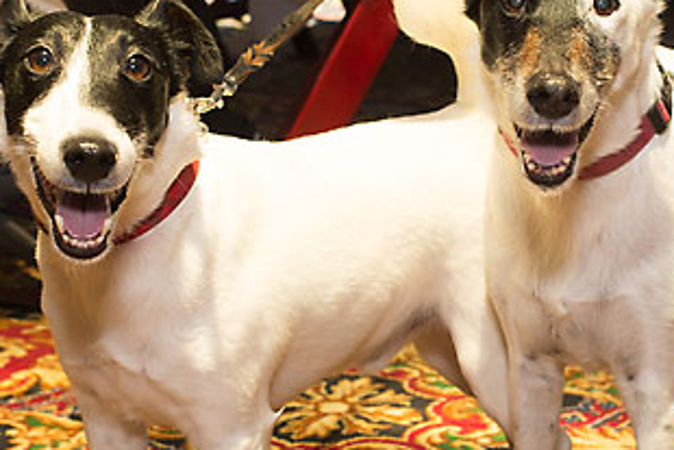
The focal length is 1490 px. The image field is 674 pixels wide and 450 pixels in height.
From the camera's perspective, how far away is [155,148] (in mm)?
1562

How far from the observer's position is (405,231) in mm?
1807

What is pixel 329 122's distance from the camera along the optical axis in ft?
7.72

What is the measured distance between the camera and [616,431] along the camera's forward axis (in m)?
2.48

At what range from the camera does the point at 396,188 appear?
181 cm

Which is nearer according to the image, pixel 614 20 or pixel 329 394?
pixel 614 20

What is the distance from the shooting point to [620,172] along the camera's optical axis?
5.35 ft

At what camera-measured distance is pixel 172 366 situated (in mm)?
1629

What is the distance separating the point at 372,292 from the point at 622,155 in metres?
0.35

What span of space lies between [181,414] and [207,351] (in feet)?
0.29

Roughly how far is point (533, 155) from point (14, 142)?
1.75ft

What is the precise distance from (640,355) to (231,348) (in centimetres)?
46

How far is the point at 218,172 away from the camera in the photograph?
1.71m

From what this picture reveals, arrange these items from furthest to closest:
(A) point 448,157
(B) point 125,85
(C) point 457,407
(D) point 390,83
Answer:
(D) point 390,83
(C) point 457,407
(A) point 448,157
(B) point 125,85

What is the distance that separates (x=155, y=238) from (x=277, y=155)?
235 mm

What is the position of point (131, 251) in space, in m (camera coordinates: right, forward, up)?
(-0.22, 1.62, -0.03)

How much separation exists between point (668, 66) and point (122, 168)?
0.68 metres

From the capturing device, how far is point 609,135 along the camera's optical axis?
5.30ft

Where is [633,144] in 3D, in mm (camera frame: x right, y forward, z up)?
(328, 1632, 89)

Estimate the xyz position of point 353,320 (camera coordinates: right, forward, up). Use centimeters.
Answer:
(2, 179, -12)

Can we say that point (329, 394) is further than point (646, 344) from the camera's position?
Yes

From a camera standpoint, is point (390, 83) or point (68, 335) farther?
point (390, 83)

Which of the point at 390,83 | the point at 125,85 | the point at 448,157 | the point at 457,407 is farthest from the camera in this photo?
the point at 390,83
